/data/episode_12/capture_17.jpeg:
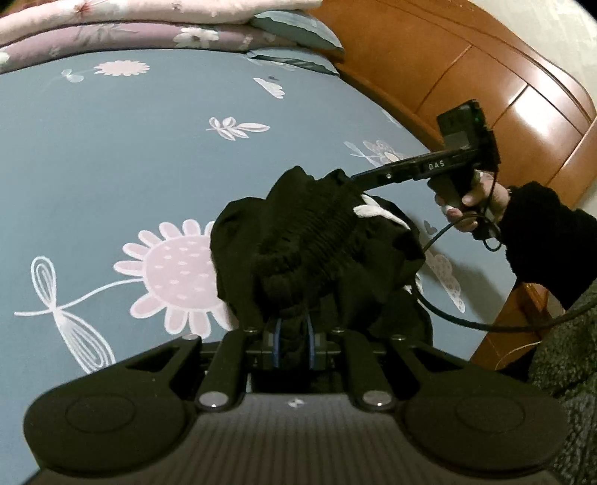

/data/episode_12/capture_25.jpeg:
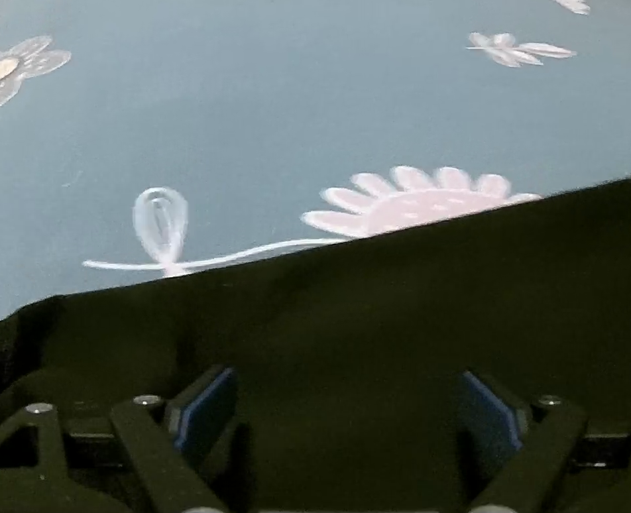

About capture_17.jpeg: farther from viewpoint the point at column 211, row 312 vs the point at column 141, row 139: The point at column 141, row 139.
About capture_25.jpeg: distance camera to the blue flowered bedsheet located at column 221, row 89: 14 in.
